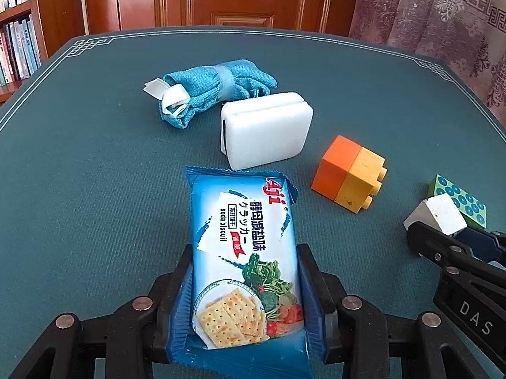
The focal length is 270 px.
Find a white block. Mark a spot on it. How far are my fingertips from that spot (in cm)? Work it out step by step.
Where the fingertips would meet: at (249, 251), depth ≈ 13.1 cm
White block: at (261, 130), depth ≈ 17.4 cm
Forward = object depth − fingertip depth = 17.4 − 13.1 = 4.3 cm
Right of the fingertips ≈ 0.7 cm
Down from the fingertips ≈ -6.7 cm
Total distance = √(forward² + right² + down²) = √(4.3² + 0.7² + (-6.7)²) = 8.0 cm
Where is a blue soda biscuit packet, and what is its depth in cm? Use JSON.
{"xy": [246, 333], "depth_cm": 9.0}
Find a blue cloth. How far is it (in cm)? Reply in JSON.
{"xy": [202, 82], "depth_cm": 20.5}
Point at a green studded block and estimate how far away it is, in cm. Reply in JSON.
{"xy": [469, 205], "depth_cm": 17.1}
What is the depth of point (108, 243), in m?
0.150
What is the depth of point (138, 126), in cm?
22.5
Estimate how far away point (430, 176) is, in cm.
21.2
